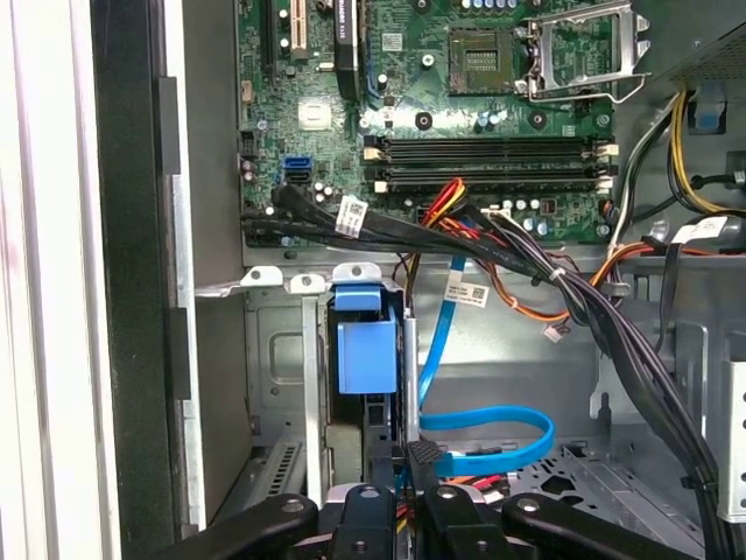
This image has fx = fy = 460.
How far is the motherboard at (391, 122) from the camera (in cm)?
29.9
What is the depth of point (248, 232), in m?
0.294
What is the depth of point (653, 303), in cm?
25.4
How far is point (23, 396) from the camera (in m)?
0.327
